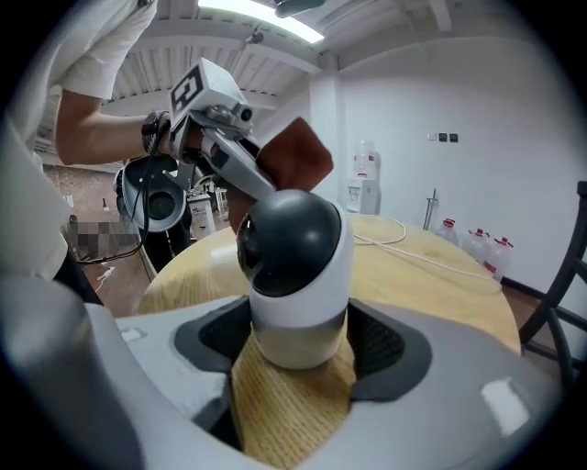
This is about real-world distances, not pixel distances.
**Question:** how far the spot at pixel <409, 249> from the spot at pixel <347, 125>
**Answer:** 199.2 centimetres

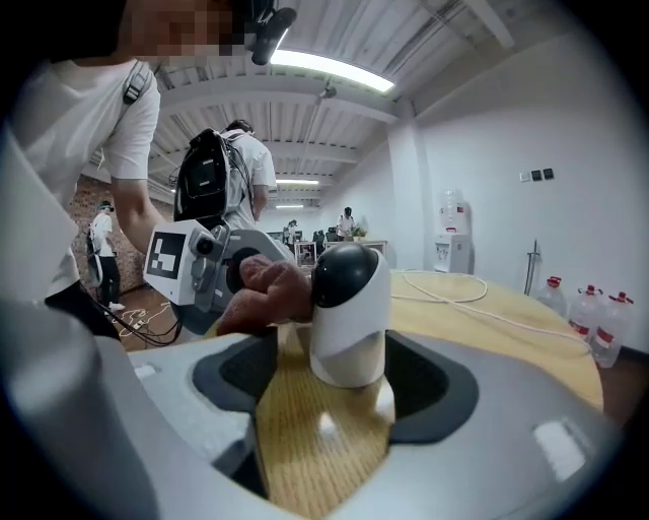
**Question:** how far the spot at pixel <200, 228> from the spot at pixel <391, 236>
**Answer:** 269.1 centimetres

